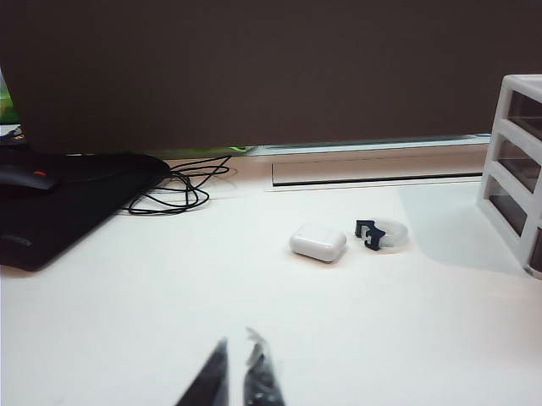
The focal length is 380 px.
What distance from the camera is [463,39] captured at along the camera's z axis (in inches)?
23.41

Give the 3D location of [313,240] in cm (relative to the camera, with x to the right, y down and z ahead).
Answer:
(3.7, 3.8, 39.7)

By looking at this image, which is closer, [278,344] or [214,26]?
[278,344]

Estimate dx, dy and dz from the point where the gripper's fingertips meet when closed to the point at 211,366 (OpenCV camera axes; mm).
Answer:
(-40, 82, 189)

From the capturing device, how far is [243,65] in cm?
62.1

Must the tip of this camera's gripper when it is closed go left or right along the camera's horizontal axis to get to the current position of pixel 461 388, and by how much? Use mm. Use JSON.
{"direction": "right", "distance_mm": 134}

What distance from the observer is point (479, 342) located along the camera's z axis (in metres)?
0.30

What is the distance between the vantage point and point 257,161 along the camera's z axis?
0.66 metres

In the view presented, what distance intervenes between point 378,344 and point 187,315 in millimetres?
161

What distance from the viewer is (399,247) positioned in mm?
416

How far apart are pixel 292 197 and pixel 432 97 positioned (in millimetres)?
310

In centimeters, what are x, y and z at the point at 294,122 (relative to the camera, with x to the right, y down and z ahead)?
(2.8, -14.3, 67.1)

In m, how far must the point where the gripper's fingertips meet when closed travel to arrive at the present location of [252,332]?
0.23

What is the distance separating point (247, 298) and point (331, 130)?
411 mm

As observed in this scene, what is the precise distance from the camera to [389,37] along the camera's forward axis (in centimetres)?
59.5

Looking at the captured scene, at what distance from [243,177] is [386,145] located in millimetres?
280

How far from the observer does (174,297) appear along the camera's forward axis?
0.35m

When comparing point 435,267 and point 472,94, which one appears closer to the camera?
point 435,267

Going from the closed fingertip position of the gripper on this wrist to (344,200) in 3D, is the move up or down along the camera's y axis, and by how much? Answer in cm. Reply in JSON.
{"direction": "up", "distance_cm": 4.2}

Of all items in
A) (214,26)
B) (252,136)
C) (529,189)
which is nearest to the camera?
(529,189)

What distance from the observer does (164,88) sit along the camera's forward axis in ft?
2.10

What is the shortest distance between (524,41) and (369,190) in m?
0.35

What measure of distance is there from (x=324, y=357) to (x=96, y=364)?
0.561 ft

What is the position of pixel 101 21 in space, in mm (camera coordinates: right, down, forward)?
(-270, -279, 589)

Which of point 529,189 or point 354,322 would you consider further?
point 529,189

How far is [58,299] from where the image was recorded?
359 millimetres

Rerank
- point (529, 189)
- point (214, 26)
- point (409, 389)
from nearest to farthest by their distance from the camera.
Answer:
point (409, 389)
point (529, 189)
point (214, 26)
